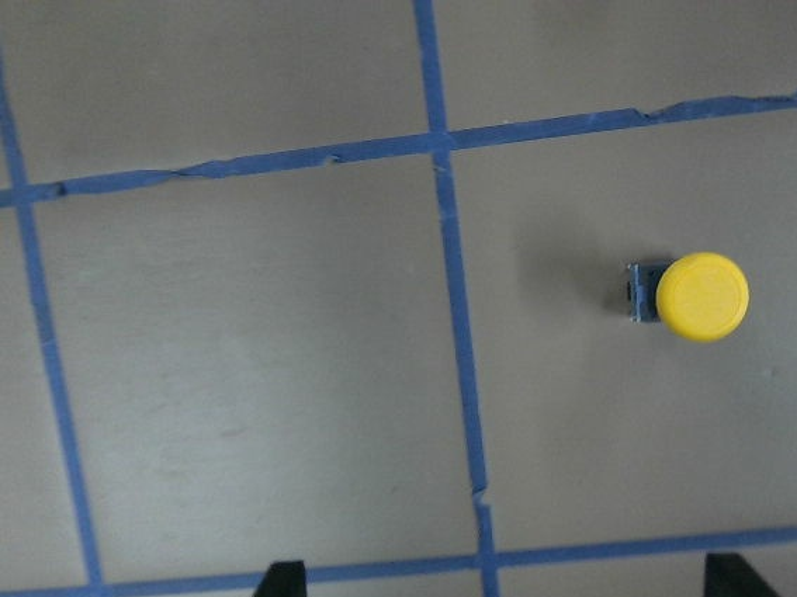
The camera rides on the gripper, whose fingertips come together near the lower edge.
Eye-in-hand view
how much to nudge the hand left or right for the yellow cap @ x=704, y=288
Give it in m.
Right: 0.096 m.
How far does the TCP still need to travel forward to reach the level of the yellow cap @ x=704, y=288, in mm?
130 mm.
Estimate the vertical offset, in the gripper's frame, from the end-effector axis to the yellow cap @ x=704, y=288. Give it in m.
Up: 0.065 m.
